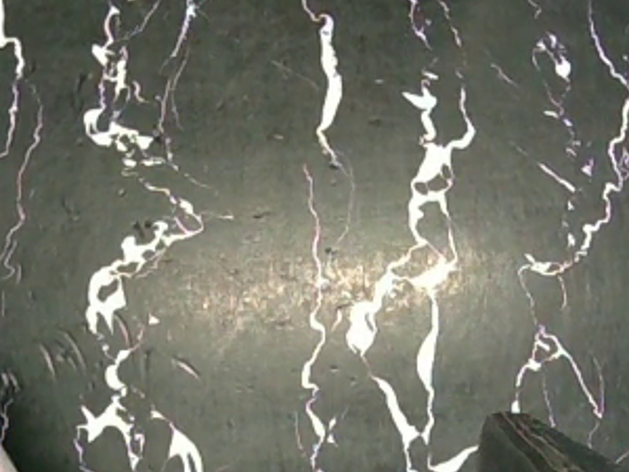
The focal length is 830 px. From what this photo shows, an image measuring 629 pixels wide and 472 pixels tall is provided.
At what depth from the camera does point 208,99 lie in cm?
35.0

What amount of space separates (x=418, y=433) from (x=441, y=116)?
127mm

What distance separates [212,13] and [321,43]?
0.157ft

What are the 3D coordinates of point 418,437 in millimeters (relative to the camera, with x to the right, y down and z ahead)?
(41, 79, 321)

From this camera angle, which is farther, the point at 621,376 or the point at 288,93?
the point at 288,93

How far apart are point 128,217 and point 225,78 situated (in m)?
0.070

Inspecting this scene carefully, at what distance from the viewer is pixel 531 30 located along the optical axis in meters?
0.347

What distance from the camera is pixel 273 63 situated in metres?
0.351

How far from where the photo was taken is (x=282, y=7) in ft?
1.165

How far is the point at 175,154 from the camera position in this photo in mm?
347

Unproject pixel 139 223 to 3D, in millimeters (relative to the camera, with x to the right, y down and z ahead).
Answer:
(-73, -5, 343)

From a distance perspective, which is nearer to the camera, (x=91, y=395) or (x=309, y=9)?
(x=91, y=395)

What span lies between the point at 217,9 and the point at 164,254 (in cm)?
10.5

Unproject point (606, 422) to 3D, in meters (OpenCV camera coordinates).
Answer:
(0.113, 0.072, 0.318)

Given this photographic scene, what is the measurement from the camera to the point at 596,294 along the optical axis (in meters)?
0.327

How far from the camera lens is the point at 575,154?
337 mm

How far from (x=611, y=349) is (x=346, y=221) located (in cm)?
11.5

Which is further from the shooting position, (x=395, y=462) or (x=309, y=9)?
(x=309, y=9)

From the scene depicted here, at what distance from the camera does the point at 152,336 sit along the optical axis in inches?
13.14

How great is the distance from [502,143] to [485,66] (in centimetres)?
3.3

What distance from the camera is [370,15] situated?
1.155 feet
